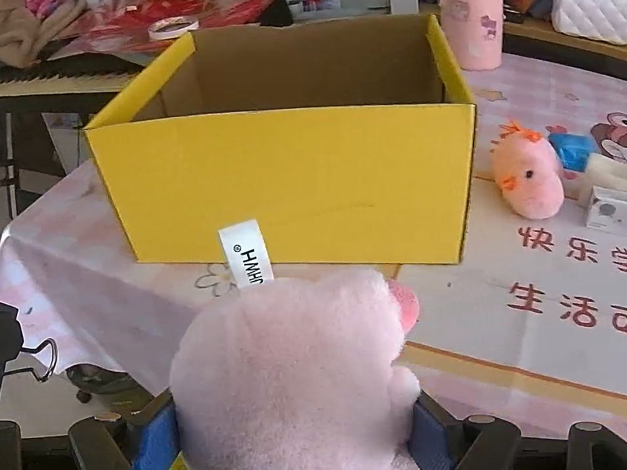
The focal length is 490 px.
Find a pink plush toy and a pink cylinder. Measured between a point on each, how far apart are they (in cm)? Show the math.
Pink plush toy: pixel (297, 388), depth ≈ 11.0 cm
Pink cylinder: pixel (471, 7), depth ≈ 51.4 cm
Difference in the image plane ≈ 42.6 cm
Depth difference = 51.4 - 11.0 = 40.4 cm
Total distance = √(difference in the image plane² + depth difference²) = √(42.6² + 40.4²) = 58.7 cm
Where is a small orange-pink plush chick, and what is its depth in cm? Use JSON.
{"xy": [530, 174], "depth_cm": 32.7}
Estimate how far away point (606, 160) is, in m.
0.331
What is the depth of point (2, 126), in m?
2.061
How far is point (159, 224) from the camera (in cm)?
33.2
